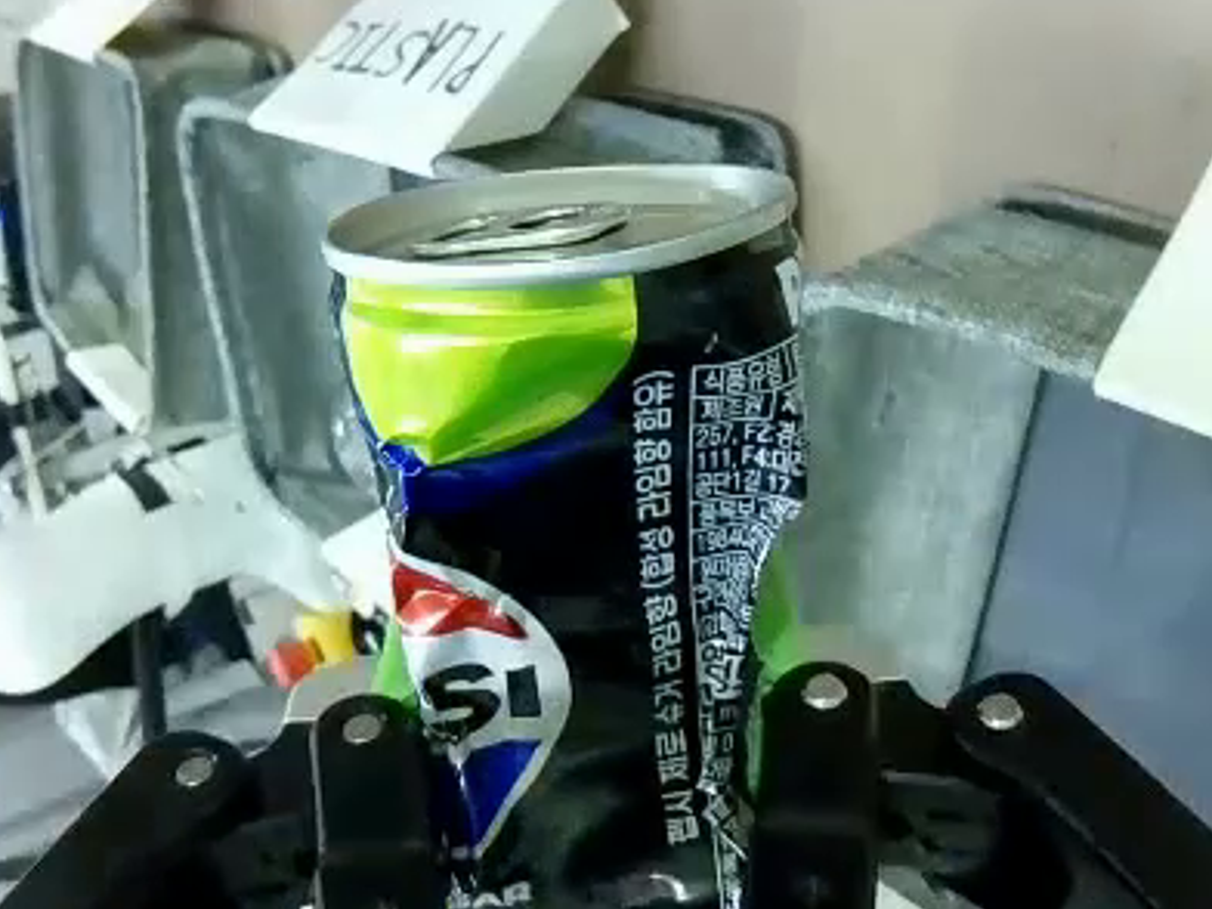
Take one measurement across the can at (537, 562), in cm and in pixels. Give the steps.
Actual size: about 3.7 cm
Opposite edges: (393, 571), (767, 550)
Size in pixels = sqrt((767 - 393)^2 + (571 - 550)^2) = 375 px
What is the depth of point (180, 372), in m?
0.612
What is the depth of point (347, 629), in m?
1.030
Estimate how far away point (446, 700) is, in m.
0.108
